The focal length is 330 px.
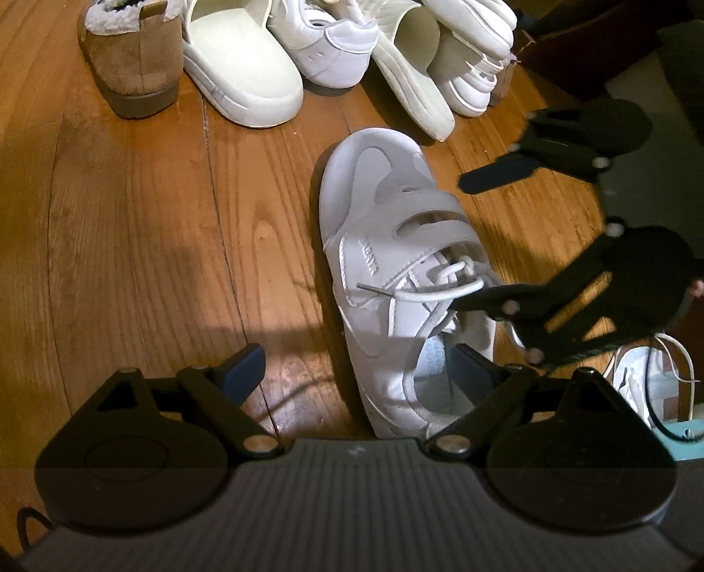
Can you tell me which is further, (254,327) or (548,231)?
(548,231)

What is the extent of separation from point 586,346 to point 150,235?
0.807 ft

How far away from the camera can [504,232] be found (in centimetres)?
35.8

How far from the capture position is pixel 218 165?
221 millimetres

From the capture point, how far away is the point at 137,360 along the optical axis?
16.2 cm

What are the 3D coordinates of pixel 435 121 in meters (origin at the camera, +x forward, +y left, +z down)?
(0.305, -0.081, -0.157)

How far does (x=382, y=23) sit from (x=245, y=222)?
0.251m

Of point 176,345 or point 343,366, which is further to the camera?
point 343,366

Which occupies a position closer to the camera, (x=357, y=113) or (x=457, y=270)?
(x=457, y=270)

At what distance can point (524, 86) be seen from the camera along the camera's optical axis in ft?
1.904

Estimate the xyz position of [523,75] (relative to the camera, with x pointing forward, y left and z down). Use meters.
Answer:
(0.611, -0.402, -0.479)

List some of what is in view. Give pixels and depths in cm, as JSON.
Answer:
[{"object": "wooden floor", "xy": [154, 229], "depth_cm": 18.8}, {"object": "white strapped sneaker", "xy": [395, 281], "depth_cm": 18.2}]

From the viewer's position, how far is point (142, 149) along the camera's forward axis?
0.195 m

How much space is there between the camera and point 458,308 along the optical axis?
0.167 m

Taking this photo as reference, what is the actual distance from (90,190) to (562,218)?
0.595 m

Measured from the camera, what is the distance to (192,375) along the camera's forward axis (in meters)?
0.089

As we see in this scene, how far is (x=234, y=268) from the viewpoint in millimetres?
208

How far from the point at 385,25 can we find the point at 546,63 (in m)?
0.666
